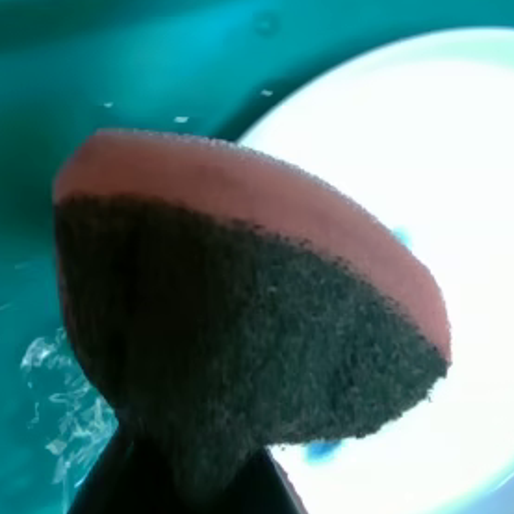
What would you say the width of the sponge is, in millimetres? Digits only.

40

